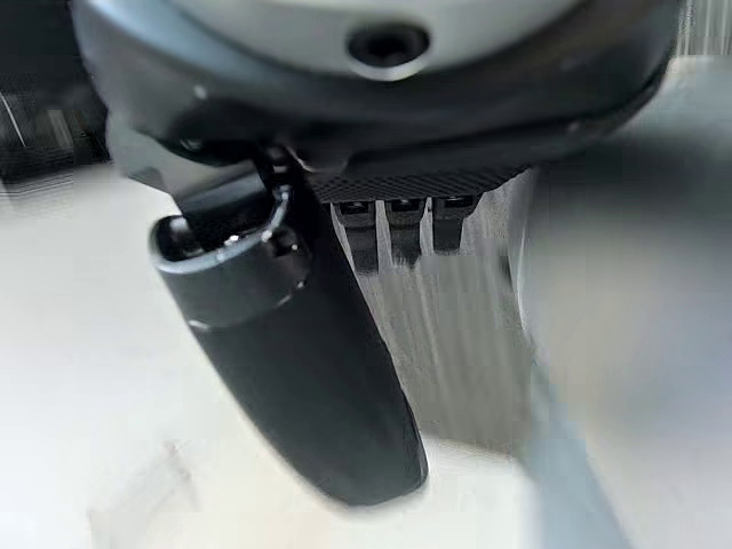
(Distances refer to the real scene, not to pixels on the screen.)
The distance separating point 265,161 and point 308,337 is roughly 0.036 m.
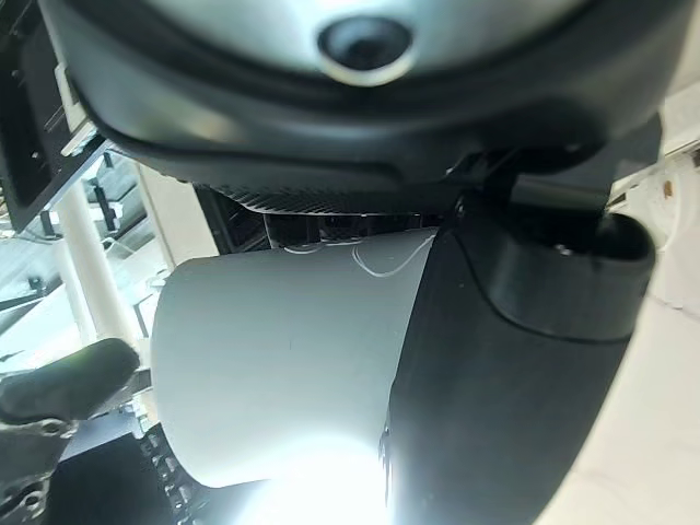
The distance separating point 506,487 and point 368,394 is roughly 0.037 m.
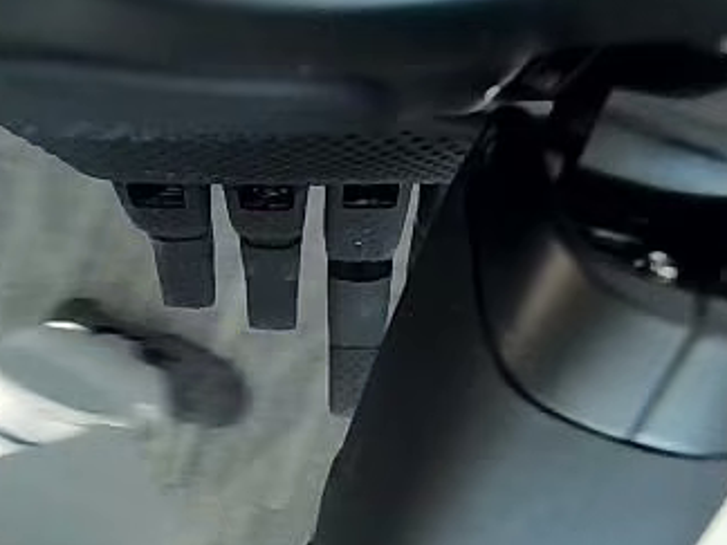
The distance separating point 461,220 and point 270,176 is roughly 0.040 m.
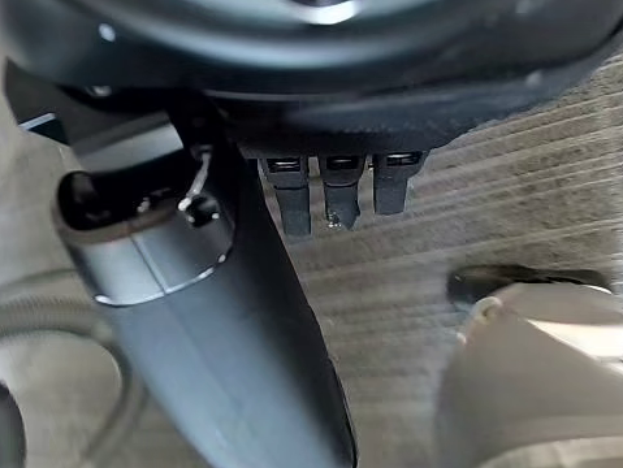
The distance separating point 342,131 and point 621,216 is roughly 0.578 m.
